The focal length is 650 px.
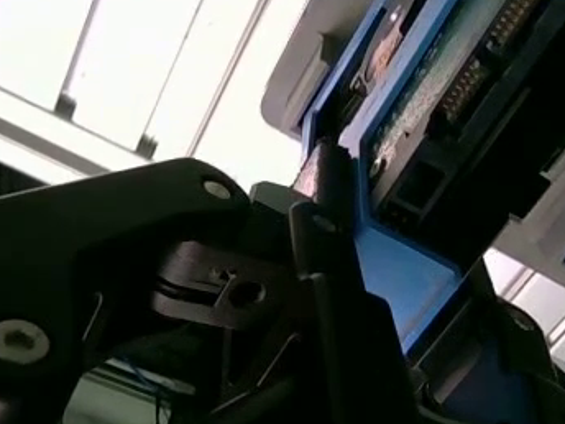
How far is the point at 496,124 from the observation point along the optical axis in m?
0.117

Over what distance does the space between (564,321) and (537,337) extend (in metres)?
0.253

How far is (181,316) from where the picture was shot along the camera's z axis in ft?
0.346

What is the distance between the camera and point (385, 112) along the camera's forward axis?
150mm

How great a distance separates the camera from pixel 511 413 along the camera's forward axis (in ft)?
0.310

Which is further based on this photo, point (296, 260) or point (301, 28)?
point (301, 28)

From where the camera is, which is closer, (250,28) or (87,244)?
(87,244)

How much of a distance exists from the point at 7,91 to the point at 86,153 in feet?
0.141

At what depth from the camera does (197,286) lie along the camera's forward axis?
10.5 cm

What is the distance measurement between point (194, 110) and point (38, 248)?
228mm

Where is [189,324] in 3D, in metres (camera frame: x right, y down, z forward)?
(-0.015, 0.019, 0.107)

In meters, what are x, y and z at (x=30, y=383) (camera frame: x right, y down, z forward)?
(-0.025, 0.017, 0.066)

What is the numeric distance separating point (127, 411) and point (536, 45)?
1.347 m

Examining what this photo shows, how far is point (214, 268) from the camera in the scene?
0.344ft

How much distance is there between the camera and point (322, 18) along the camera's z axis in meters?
0.275

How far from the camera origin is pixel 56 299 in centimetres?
7.7

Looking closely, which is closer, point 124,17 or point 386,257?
point 386,257
